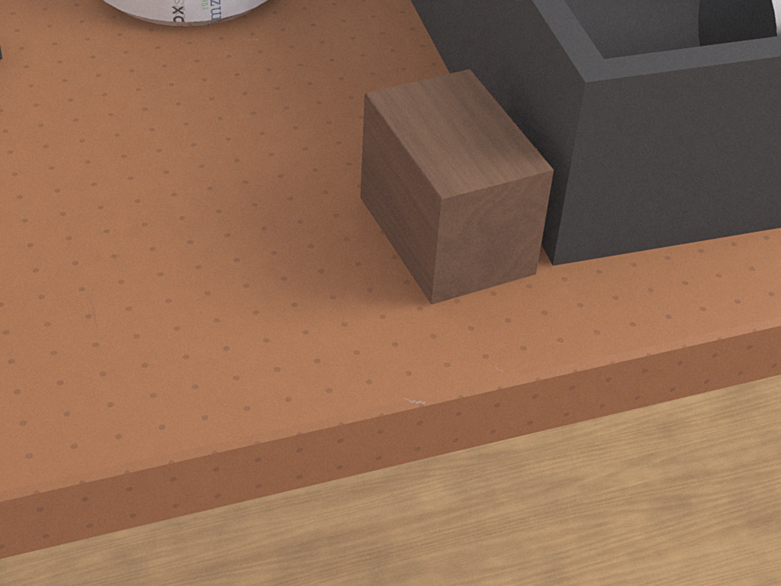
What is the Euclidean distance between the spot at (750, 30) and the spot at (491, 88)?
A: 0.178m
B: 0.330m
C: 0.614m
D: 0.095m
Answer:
D: 0.095m
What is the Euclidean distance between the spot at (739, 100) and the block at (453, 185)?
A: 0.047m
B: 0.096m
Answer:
B: 0.096m
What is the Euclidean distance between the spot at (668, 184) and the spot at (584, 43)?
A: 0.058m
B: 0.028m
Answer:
A: 0.058m
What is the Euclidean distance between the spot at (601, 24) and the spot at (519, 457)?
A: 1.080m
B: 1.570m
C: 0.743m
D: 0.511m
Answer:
A: 1.080m
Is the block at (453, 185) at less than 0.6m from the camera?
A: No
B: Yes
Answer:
B: Yes
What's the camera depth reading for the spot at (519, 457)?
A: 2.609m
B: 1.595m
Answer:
B: 1.595m
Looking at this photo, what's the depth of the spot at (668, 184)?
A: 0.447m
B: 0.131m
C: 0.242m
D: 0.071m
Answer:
A: 0.447m
